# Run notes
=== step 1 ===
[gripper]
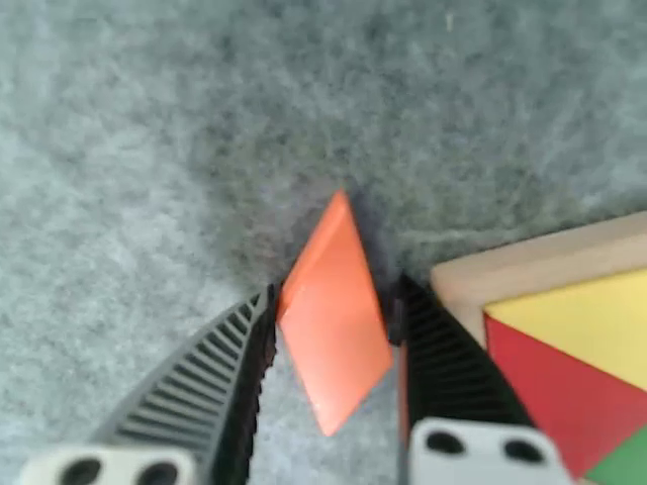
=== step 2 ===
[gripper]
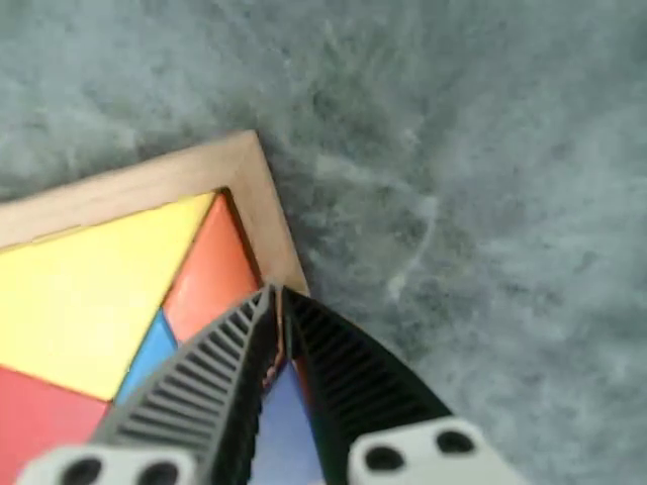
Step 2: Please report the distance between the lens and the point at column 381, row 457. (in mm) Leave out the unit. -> 71
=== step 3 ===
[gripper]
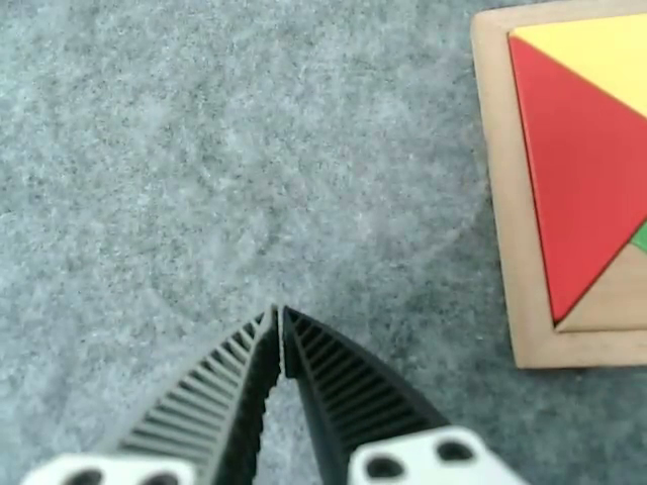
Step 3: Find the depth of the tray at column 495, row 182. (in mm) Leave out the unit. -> 157
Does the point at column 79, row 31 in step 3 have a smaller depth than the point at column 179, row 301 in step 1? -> no
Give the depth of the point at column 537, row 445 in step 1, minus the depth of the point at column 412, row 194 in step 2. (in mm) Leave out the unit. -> -41
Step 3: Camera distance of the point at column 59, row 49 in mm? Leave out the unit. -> 197
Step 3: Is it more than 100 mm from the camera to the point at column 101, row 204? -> yes
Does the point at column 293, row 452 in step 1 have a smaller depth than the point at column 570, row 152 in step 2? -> no
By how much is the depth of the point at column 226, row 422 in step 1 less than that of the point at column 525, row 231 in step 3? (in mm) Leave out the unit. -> 67
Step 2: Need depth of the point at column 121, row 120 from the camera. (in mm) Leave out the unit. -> 108
